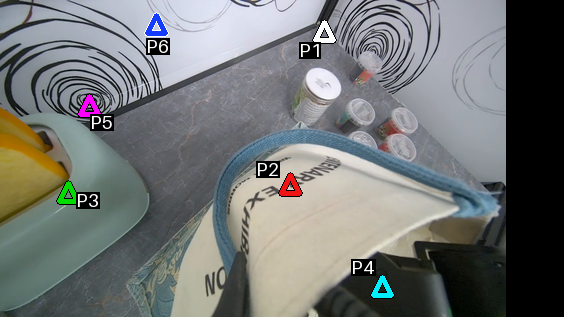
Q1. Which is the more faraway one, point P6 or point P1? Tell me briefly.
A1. Probably point P1.

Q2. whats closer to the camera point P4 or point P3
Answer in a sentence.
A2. Point P4 is nearer the lens.

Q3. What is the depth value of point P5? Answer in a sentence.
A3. I'd estimate 0.369 m.

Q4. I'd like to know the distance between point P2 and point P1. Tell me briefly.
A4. roughly 0.715 m

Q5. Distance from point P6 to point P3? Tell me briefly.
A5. About 0.324 m apart.

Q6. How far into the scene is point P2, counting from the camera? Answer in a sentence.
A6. It's 0.117 m away.

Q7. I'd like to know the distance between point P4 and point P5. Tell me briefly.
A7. About 0.521 m.

